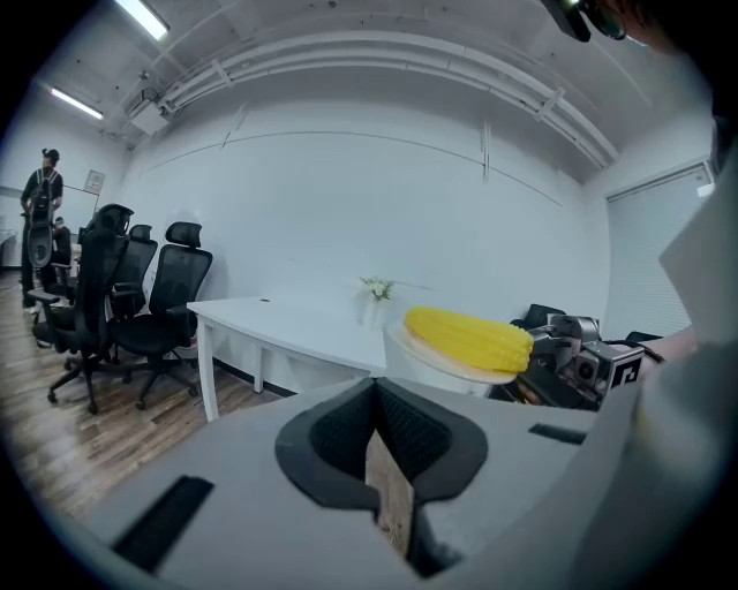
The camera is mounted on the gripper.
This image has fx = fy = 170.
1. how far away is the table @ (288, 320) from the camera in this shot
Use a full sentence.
The camera sees the table @ (288, 320) at a depth of 31.8 in.
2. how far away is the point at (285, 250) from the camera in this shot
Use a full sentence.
The camera sees the point at (285, 250) at a depth of 46.8 in.
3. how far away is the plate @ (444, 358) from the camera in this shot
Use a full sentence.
The camera sees the plate @ (444, 358) at a depth of 6.7 in.
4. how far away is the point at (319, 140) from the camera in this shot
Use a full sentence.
The camera sees the point at (319, 140) at a depth of 44.9 in.
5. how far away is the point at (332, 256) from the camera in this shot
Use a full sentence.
The camera sees the point at (332, 256) at a depth of 46.3 in.
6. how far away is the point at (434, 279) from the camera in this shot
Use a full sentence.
The camera sees the point at (434, 279) at a depth of 45.4 in.
